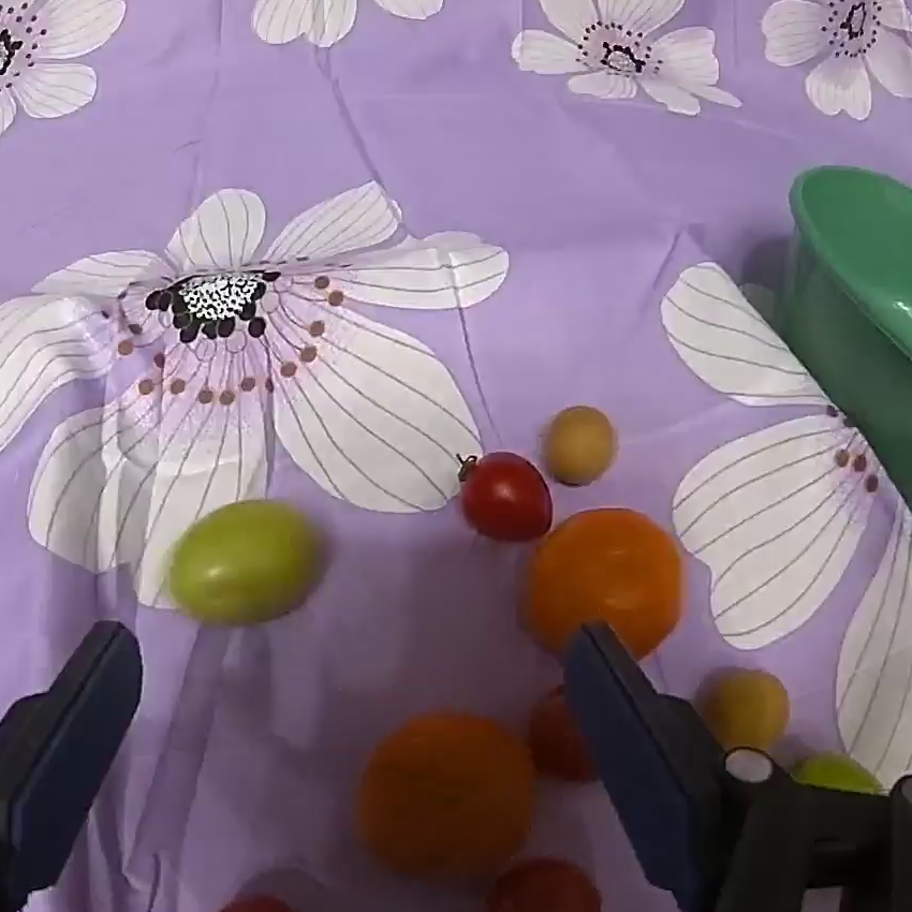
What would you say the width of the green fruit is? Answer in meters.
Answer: 0.047 m
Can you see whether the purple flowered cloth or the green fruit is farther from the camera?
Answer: the purple flowered cloth
